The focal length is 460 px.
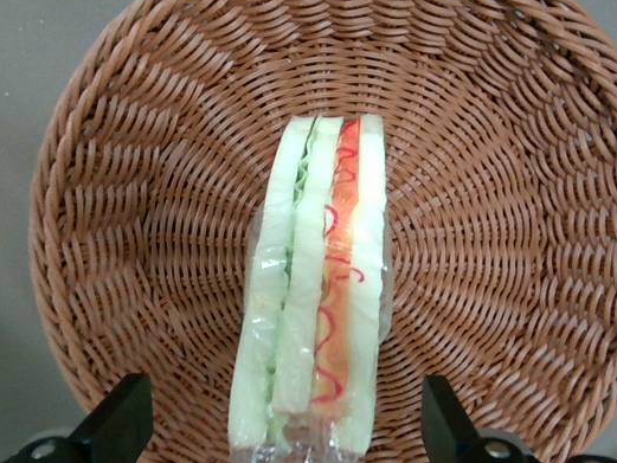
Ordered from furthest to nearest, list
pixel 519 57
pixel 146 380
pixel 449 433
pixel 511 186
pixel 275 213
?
pixel 511 186, pixel 519 57, pixel 275 213, pixel 146 380, pixel 449 433

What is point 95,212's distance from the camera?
0.758ft

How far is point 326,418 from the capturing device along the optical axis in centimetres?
14.9

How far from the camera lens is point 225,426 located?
259 millimetres

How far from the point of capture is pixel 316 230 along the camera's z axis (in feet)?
0.593

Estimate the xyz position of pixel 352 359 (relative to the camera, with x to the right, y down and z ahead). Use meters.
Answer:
(0.015, 0.044, 0.156)

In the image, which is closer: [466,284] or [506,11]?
[506,11]

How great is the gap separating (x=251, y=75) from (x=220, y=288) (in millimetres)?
116

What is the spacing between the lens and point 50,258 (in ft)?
0.707

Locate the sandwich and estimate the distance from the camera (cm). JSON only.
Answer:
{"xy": [315, 300], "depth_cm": 16.5}

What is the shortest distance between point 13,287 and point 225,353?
133mm

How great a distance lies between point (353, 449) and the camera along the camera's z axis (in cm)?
14.8

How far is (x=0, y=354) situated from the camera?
0.282m

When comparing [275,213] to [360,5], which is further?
[360,5]

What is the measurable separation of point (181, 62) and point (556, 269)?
0.219 m

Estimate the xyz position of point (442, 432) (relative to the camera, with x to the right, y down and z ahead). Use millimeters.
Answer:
(35, 53, 119)

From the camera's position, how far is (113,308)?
0.242 m

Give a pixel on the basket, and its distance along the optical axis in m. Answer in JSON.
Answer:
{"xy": [511, 124], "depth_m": 0.239}

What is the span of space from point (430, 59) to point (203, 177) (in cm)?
13.4
